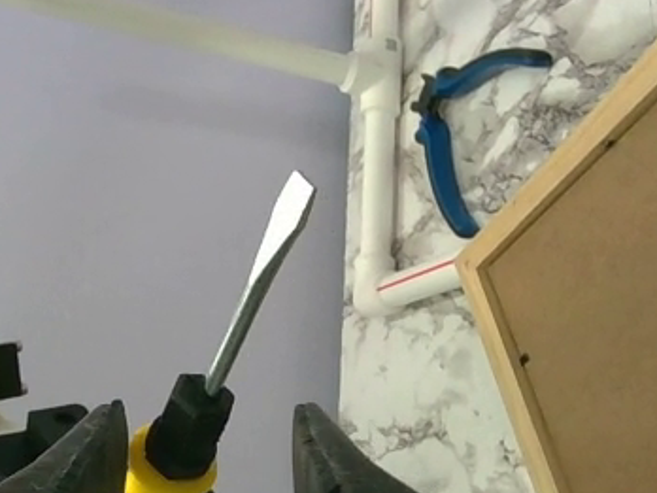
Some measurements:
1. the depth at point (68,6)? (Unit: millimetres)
Approximately 547 mm
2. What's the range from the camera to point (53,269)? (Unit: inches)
Approximately 26.1 in
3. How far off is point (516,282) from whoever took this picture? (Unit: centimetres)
Approximately 39.3 cm
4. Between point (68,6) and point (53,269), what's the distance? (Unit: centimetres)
Approximately 23.6 cm
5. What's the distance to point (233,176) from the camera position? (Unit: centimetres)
Approximately 75.3 cm
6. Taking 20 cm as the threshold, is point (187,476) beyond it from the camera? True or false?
False
